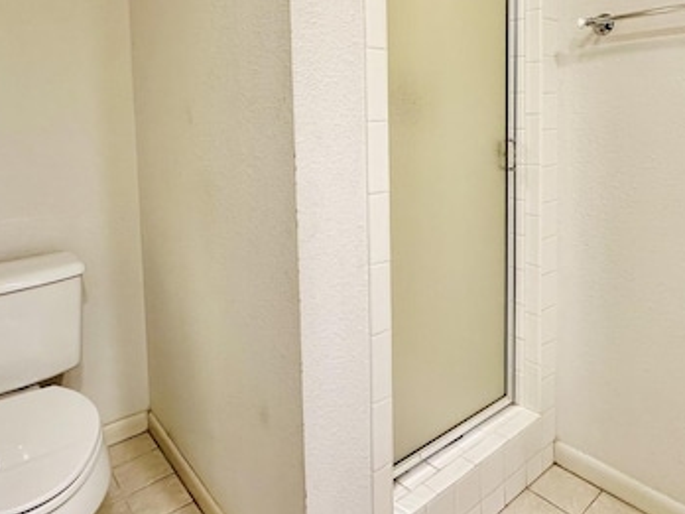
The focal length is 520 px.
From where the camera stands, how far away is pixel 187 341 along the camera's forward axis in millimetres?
1580

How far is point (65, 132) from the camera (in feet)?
5.54

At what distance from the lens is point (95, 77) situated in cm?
171

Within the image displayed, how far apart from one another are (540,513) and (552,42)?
1401 millimetres

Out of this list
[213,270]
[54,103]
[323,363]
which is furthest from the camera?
[54,103]

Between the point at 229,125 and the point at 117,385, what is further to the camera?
the point at 117,385

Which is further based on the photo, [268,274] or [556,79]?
[556,79]

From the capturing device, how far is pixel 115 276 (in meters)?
1.87

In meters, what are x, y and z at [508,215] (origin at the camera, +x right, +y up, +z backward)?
(0.54, 0.14, -1.66)

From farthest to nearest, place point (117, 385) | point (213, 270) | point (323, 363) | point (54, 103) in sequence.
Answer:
point (117, 385) → point (54, 103) → point (213, 270) → point (323, 363)

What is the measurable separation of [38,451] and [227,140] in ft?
2.68

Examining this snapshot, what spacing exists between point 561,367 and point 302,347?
1053 millimetres

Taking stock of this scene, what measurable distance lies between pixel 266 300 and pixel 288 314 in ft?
0.29

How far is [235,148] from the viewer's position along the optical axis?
116 centimetres

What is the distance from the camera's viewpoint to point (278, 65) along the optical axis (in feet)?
3.17

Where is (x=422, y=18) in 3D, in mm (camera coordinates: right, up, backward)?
(212, 637, -1335)

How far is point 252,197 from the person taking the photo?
1.12m

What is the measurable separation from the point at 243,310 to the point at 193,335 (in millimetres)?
371

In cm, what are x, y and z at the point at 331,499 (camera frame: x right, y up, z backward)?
(-2, -51, -115)

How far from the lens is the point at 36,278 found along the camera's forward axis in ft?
4.88

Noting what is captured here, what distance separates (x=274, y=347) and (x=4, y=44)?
4.20ft

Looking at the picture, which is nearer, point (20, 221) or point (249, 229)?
point (249, 229)

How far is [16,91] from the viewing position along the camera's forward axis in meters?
1.59
